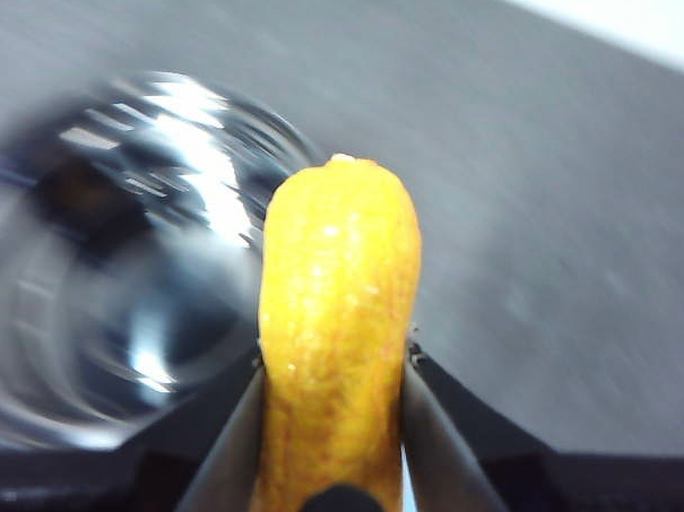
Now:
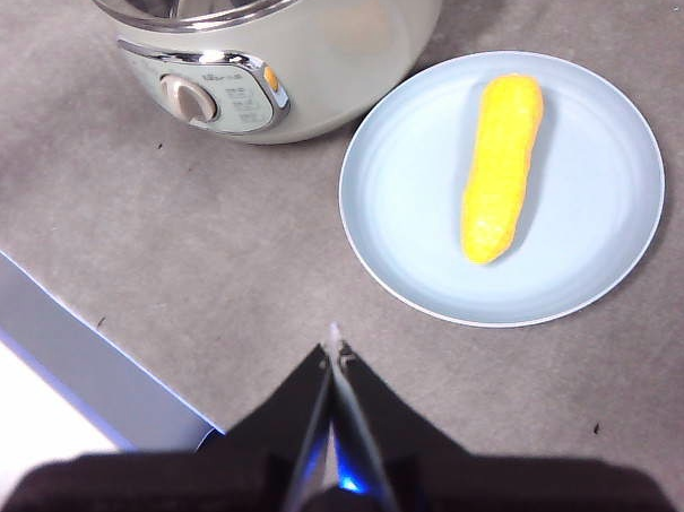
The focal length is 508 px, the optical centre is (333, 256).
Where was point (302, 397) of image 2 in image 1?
on the gripper
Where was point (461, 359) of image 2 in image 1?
out of view
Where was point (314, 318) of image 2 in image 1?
out of view
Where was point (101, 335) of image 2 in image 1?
out of view
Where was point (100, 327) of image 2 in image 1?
out of view
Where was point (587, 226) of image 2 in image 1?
out of view
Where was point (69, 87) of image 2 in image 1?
out of view
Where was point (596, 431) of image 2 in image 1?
out of view
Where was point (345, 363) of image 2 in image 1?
on the gripper
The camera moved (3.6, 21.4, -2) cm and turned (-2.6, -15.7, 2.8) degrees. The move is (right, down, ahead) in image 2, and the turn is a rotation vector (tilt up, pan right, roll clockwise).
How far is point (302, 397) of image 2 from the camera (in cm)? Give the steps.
Same point in image 1: it moves with the camera, so can't triangulate
Depth by eye ~ 9.8 cm
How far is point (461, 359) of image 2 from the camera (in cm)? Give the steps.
Same point in image 1: out of view, so can't triangulate
Depth by eye ~ 31.8 cm
